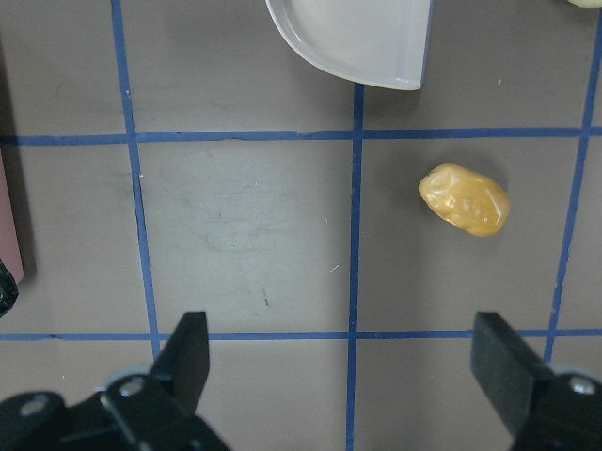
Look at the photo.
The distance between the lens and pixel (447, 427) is 51.8 cm.
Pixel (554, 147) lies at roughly 45.9 cm from the camera.
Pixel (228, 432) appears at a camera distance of 51.6 cm.
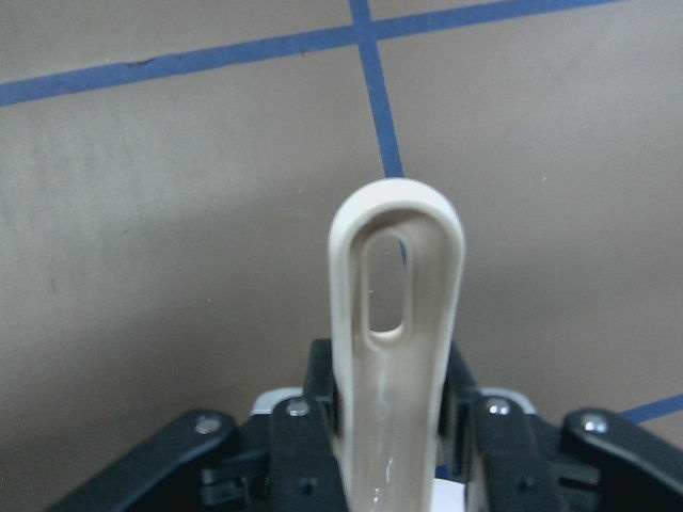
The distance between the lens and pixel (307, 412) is 10.6 cm.
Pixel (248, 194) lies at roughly 24.0 cm from the camera.
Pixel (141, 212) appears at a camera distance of 23.4 cm.
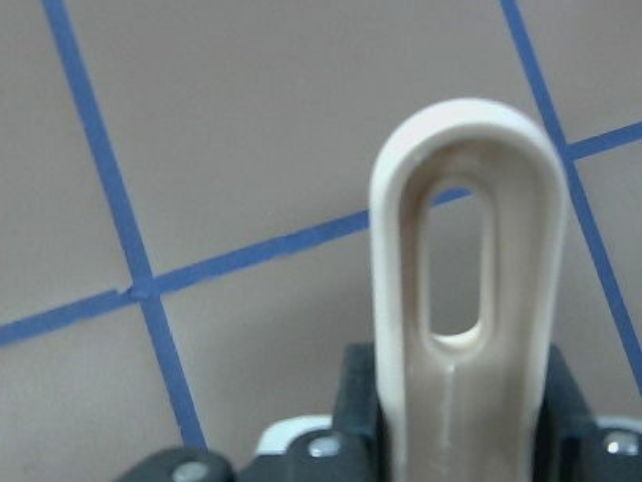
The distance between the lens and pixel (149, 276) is 38.8 cm.
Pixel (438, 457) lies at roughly 14.9 cm from the camera.
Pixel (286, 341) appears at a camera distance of 39.1 cm.
